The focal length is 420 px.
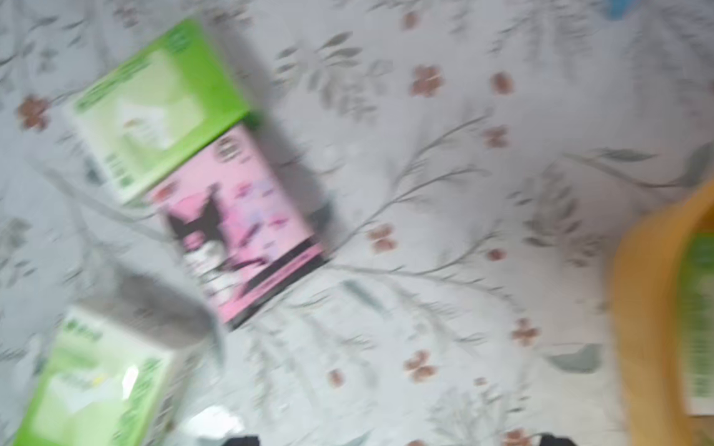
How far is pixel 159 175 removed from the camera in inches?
7.96

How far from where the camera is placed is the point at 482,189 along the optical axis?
0.210m

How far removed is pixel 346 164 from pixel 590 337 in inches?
5.81

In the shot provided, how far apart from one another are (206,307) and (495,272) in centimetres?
14.9

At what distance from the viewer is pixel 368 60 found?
0.222 m

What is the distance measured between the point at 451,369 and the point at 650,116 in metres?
0.157

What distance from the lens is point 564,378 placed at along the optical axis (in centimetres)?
19.8

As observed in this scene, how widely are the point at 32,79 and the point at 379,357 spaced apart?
231mm

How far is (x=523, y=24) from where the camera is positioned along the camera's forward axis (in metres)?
0.213

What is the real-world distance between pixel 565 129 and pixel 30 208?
28.2 cm

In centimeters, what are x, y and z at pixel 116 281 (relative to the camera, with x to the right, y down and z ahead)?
(-12.3, 2.9, 23.1)

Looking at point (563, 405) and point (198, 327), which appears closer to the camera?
point (563, 405)

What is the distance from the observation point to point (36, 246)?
237 millimetres

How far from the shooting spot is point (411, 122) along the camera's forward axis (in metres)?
0.217

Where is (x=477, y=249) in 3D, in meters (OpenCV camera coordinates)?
(0.062, 0.012, 0.208)

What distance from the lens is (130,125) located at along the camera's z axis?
20.5 cm

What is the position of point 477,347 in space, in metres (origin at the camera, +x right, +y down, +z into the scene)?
(0.061, 0.058, 0.205)

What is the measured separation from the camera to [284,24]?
0.229m

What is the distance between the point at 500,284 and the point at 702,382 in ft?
0.298

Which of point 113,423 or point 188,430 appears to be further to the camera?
point 188,430
